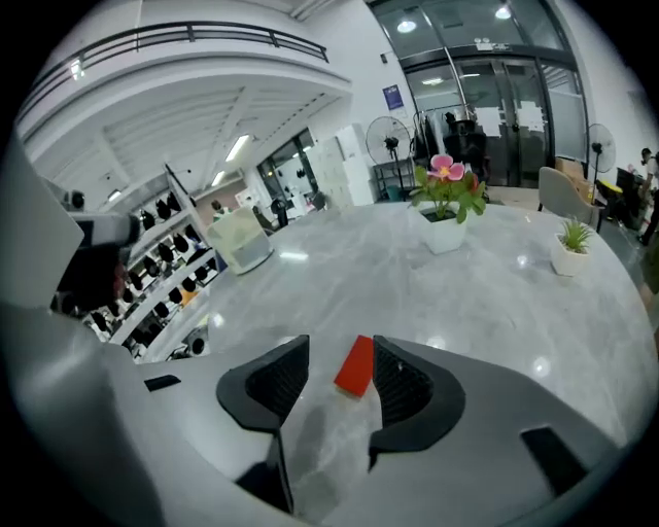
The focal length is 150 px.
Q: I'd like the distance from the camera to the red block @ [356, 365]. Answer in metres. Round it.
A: ~0.15 metres
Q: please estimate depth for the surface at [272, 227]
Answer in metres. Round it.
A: ~3.47 metres
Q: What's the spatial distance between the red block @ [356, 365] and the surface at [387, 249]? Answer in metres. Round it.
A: ~0.24 metres
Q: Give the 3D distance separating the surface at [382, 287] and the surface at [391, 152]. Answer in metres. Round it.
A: ~3.44 metres
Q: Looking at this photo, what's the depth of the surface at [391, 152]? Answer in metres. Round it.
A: ~2.65 metres
